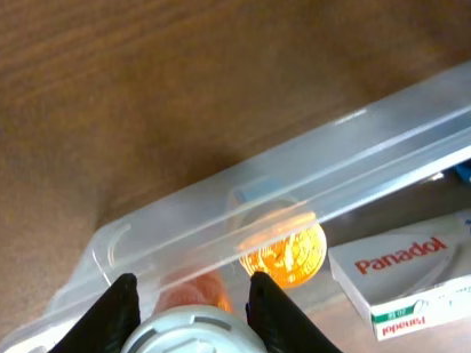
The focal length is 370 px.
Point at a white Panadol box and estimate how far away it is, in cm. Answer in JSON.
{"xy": [466, 262], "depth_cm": 17.9}
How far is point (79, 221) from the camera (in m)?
0.22
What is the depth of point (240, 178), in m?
0.21
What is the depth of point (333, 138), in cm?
21.0
